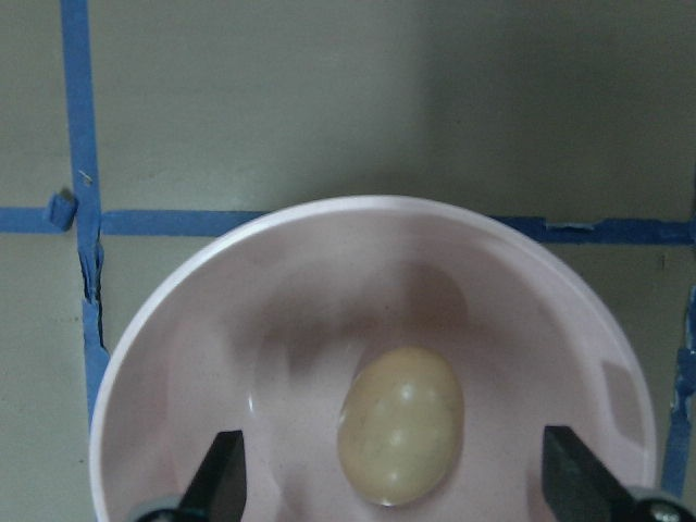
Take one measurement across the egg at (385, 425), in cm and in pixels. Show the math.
Physical size ≈ 4.4 cm
Edge pixels: (338, 423), (463, 429)
Apparent size = √((463 - 338)² + (429 - 423)²) = 125 px
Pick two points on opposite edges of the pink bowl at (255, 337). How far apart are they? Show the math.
Physical size ≈ 13.4 cm
Edge pixels: (112, 359), (635, 359)
Apparent size = 635 - 112 = 523 px
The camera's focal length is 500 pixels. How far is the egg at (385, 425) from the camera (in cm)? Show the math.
Depth = focal length · physical size / apparent size = 500 · 4.4 / 125 = 17.6 cm
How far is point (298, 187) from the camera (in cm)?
19.0
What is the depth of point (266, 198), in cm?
19.1
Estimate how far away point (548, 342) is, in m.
0.156
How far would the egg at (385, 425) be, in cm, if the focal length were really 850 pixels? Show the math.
Depth = focal length · physical size / apparent size = 850 · 4.4 / 125 = 29.9 cm
